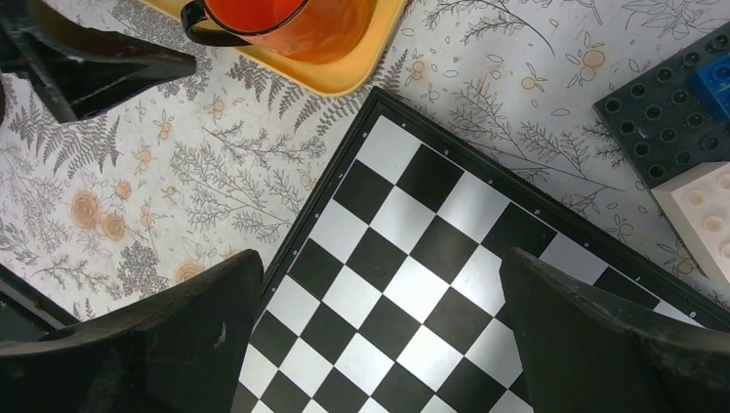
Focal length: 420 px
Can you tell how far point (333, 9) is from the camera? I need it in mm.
Somewhere near 262 mm.
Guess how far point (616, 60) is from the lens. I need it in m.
That's 0.262 m.
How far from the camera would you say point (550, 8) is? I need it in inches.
About 10.8 in.
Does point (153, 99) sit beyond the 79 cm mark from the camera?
No.
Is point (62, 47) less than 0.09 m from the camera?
No.
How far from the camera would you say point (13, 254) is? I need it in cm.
Estimated at 48.2 cm.
